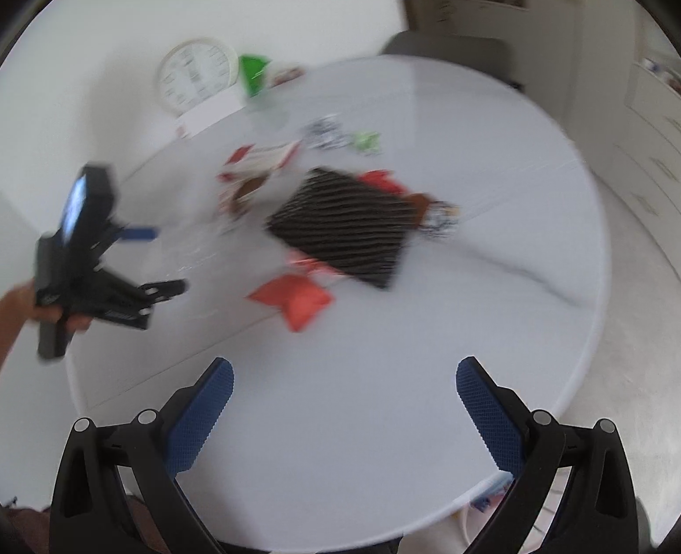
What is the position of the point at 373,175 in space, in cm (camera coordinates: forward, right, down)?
(29.2, 3.6, -11.5)

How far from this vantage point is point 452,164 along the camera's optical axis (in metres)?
0.333

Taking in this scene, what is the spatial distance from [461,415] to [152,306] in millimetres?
285

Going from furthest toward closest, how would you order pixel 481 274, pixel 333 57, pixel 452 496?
pixel 333 57 → pixel 481 274 → pixel 452 496

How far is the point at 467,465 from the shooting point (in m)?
0.162

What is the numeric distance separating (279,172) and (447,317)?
332mm

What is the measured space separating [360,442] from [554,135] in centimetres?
56.6

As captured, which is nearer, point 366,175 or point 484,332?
point 484,332

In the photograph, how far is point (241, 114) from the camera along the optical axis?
2.073ft

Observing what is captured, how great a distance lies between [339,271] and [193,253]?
245 millimetres

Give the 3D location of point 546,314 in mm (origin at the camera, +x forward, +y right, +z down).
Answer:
(205, 199, 34)

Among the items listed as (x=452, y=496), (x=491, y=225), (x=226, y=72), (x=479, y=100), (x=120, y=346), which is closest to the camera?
(x=452, y=496)

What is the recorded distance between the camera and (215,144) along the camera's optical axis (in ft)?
1.844

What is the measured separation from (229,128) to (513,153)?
654mm

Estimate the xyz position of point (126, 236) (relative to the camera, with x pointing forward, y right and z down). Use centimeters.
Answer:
(24.5, -25.4, -5.0)

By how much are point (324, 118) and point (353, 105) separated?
171 mm

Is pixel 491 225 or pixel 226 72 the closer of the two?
pixel 491 225

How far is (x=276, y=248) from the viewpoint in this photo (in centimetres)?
32.4

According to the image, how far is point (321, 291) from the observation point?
26.5 centimetres

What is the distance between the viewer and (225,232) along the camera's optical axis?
367 millimetres

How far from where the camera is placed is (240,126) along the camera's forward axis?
0.583m

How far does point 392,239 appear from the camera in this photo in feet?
0.817

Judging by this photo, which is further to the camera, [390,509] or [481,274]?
[481,274]
